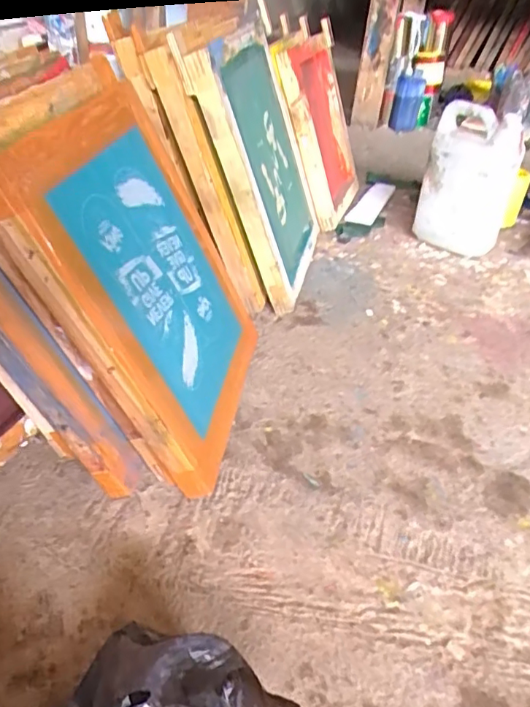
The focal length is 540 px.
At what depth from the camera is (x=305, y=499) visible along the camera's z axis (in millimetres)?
725

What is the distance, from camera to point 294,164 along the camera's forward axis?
3.729 feet

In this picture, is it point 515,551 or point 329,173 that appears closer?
point 515,551

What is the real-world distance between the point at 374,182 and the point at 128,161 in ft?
3.398

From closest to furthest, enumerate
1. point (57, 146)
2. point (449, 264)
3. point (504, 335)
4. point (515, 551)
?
point (57, 146)
point (515, 551)
point (504, 335)
point (449, 264)

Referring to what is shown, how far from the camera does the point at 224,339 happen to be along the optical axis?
2.698 ft

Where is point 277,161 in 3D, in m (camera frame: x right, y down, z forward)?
(0.025, -0.368, 1.044)

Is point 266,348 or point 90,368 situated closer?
point 90,368

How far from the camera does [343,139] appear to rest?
1.401m

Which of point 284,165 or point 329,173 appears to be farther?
point 329,173

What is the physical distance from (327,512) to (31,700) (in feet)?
1.249

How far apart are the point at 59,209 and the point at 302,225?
680mm

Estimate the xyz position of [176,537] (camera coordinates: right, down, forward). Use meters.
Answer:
(-0.108, 0.225, 0.665)

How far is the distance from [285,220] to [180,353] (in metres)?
0.476

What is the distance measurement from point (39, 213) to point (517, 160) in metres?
0.962

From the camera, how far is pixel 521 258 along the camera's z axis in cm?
125.9

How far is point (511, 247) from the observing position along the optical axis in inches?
50.75

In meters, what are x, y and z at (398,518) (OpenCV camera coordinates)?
(0.173, 0.215, 0.706)

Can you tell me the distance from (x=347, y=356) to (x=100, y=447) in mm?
465

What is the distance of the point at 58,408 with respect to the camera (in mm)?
613

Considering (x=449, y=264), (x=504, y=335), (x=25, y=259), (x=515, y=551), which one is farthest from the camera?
(x=449, y=264)

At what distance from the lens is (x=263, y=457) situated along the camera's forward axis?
0.770 metres

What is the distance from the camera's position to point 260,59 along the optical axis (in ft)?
3.272
